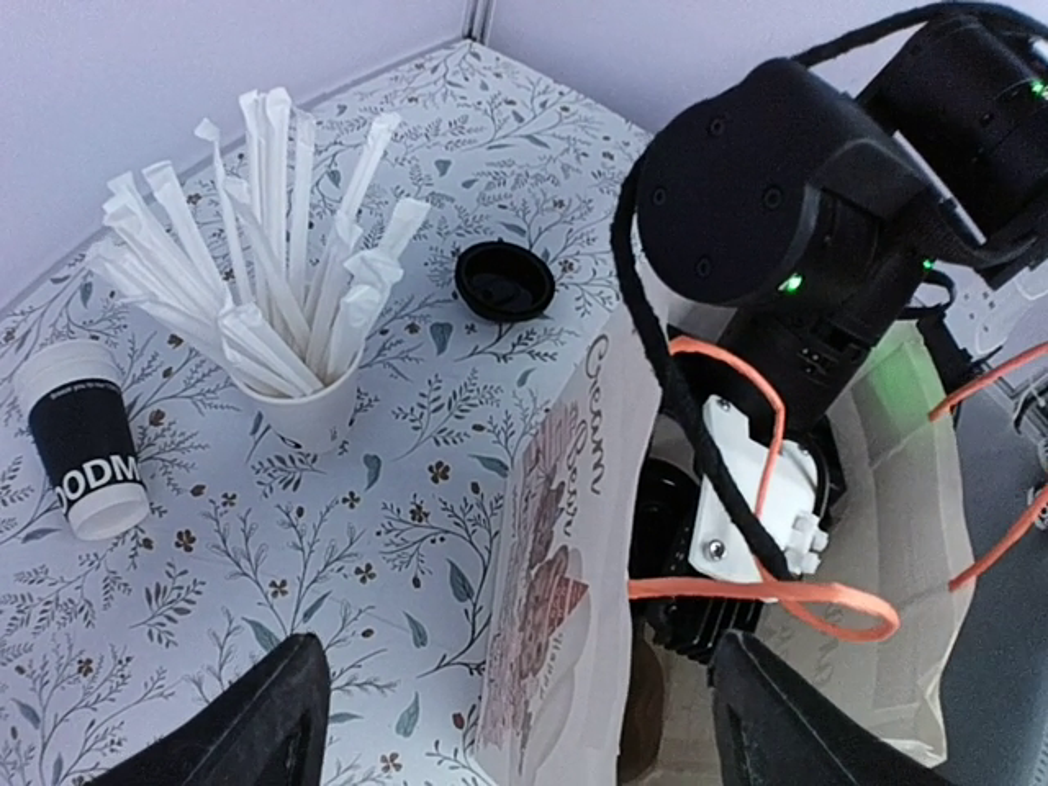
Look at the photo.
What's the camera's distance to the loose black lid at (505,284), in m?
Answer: Its depth is about 0.503 m.
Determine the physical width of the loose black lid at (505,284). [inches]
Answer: It's about 3.5 in across.
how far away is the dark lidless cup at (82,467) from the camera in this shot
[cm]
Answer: Roughly 28.5 cm from the viewpoint.
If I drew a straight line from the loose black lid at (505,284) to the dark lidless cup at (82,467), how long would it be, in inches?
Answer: About 14.9 in.
